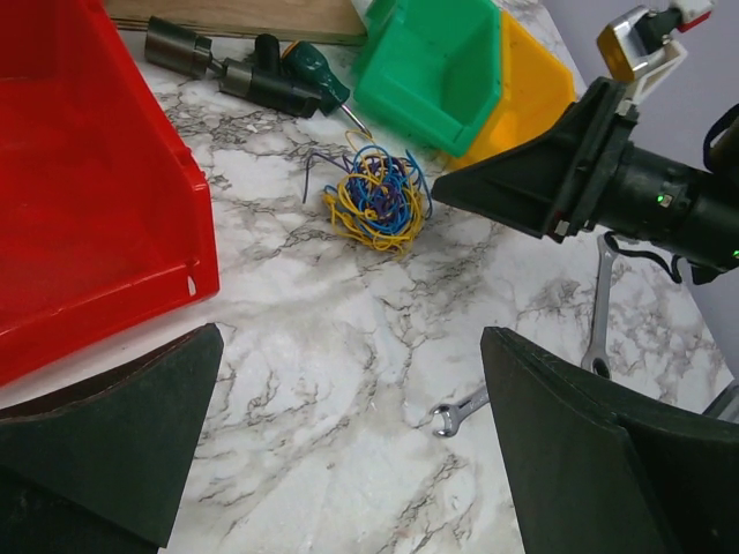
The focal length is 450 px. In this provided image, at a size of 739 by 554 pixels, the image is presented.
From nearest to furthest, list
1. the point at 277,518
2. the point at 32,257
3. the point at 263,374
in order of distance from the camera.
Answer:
the point at 32,257 < the point at 277,518 < the point at 263,374

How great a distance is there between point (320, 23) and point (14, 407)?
16.58 inches

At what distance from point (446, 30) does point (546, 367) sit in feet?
1.618

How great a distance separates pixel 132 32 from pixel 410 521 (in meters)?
0.386

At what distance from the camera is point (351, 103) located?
41.4 centimetres

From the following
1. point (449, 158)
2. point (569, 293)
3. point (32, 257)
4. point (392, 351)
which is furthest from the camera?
point (569, 293)

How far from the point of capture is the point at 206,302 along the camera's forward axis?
10.88 inches

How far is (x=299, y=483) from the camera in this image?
0.269 m

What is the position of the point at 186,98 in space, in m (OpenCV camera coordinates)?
(-0.133, -0.131, 0.320)

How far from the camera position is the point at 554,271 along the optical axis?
1.645 feet

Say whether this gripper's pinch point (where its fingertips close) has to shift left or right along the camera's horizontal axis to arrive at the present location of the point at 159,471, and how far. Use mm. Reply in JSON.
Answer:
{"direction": "left", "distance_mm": 43}

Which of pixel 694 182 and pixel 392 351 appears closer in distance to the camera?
pixel 694 182

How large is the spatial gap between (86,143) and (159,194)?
2.98 inches

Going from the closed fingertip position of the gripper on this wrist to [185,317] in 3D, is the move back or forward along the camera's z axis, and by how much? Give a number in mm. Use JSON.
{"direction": "forward", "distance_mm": 118}

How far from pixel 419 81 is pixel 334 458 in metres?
0.388

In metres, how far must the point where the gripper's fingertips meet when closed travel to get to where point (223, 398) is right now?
0.147

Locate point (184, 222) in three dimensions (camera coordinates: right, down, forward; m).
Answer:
(-0.096, -0.031, 0.229)

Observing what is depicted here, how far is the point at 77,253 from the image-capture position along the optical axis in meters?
0.245

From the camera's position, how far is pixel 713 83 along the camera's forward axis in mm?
649

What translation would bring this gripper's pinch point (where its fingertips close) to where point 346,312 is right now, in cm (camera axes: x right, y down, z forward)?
(-1.2, 0.3, 18.2)

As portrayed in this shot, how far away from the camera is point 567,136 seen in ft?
0.900

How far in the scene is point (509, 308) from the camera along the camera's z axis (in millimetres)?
436

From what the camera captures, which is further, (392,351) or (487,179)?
(392,351)

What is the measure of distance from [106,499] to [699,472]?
0.095 m

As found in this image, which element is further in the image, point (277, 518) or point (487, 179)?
point (487, 179)

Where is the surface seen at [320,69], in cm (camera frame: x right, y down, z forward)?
(-4.2, -17.2, 36.4)

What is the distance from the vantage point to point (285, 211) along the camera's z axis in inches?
13.10
